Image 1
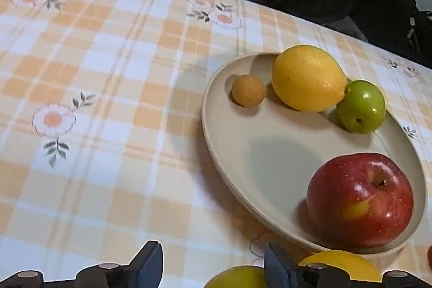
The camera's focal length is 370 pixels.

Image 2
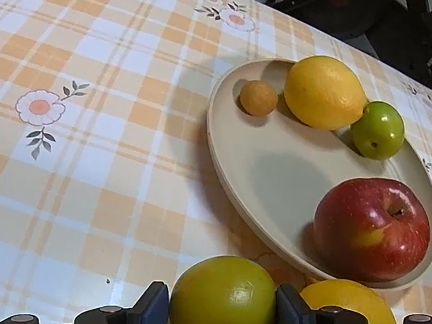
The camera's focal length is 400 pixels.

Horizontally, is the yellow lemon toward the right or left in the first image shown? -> right
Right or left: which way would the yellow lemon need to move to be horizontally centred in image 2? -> left
